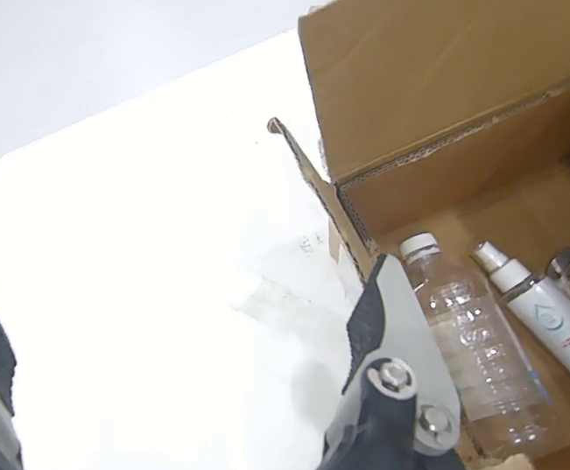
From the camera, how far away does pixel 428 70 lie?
26.9 cm

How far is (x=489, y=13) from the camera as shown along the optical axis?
25.6 centimetres

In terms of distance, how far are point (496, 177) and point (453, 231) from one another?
0.198 feet

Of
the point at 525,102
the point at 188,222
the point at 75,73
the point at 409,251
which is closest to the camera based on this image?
the point at 525,102

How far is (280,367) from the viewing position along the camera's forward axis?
42.3 centimetres

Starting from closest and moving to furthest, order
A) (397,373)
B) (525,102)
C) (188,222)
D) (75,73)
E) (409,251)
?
(397,373)
(525,102)
(409,251)
(188,222)
(75,73)

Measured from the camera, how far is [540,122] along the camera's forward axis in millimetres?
351

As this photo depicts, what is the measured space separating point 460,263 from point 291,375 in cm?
18.9

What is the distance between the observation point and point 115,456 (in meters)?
0.399

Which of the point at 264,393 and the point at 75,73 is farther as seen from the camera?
the point at 75,73

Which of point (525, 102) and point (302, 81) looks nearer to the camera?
point (525, 102)

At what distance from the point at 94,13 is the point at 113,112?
124.0cm

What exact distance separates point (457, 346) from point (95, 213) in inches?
15.88

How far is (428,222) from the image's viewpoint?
0.455m

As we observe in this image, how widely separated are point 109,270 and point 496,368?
1.249 ft

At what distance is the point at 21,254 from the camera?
1.573 ft

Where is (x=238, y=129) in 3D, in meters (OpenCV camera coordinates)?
(-0.055, -0.128, 0.515)

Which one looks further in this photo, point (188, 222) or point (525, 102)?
point (188, 222)

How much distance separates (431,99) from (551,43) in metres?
0.076

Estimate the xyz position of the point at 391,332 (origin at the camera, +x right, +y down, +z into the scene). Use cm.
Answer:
(2.4, 2.3, 10.8)

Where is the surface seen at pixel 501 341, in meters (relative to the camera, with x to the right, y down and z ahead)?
(0.164, 0.083, 0.370)

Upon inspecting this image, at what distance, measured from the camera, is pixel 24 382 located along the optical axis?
425 millimetres

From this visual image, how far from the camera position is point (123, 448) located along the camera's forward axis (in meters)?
0.402
